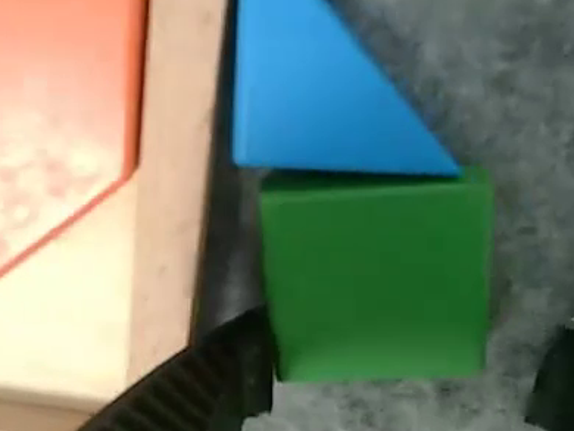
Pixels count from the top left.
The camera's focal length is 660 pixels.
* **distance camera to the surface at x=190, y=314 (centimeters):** 11
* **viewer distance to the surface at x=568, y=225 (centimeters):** 11
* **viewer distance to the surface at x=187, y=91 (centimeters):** 9
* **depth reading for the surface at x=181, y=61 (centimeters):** 9
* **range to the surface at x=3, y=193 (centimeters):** 10
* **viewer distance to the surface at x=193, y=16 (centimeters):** 9
